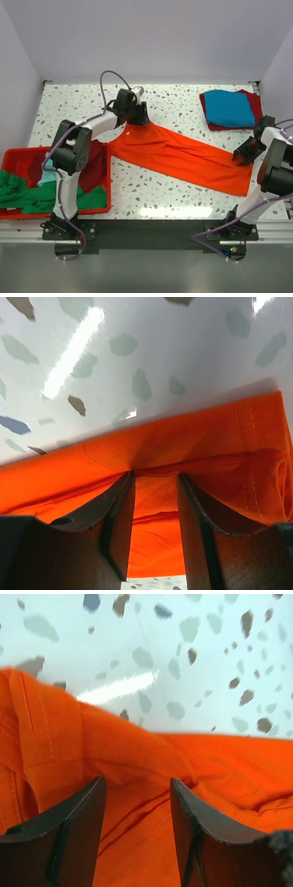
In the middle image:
Q: From this vantage point, how far off is the cloth at <201, 437>?
(A) 7.9 cm (B) 12.3 cm (C) 19.2 cm (D) 29.9 cm
A: (B)
Q: How far apart, point to point, are pixel <288, 515> and pixel <273, 400>?
(A) 7.3 cm (B) 3.9 cm
A: (A)
Q: Of pixel <246, 506> and pixel <68, 461>, which sits deeper in the scene?
(A) pixel <246, 506> (B) pixel <68, 461>
A: (B)
Q: How far does the camera sit from pixel <143, 306>?
(A) 29.8 cm (B) 54.6 cm (C) 16.2 cm (D) 8.8 cm
A: (D)
Q: How far is pixel <45, 373> from where the picture was taken?
(A) 11.7 cm (B) 7.2 cm
A: (A)
